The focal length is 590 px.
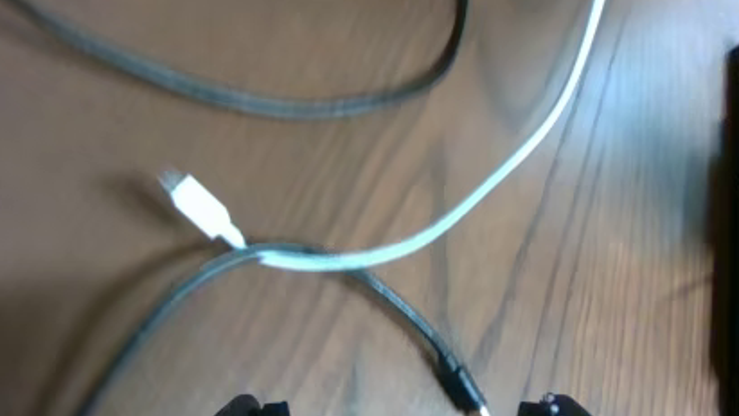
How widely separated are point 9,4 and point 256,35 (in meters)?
0.090

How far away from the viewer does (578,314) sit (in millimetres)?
278

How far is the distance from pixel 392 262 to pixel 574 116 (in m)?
0.162

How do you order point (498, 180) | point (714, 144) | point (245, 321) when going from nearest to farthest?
1. point (245, 321)
2. point (498, 180)
3. point (714, 144)

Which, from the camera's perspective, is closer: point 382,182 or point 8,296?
point 8,296

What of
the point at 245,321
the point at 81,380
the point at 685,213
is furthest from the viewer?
the point at 685,213

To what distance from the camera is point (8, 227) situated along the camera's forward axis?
0.620 ft

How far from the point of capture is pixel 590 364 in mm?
269

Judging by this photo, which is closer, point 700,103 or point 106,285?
point 106,285

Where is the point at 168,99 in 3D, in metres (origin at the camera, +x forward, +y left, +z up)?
(0.229, 0.076, 0.041)

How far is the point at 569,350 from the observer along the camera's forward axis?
267mm

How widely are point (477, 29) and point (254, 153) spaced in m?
0.159

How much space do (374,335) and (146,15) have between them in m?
0.156

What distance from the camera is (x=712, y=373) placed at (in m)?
0.304

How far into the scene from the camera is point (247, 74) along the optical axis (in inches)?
9.82

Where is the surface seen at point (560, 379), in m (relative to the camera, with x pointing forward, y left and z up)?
(0.259, -0.087, -0.078)

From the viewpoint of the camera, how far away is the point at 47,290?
0.187 m

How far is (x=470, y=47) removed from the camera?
1.040 feet

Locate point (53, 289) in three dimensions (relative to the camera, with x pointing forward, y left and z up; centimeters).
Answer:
(18.7, 9.9, -2.5)

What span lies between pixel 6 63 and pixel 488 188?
0.202 metres

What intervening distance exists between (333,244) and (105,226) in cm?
8.2

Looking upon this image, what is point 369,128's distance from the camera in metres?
0.266

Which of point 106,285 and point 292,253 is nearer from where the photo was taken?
point 106,285
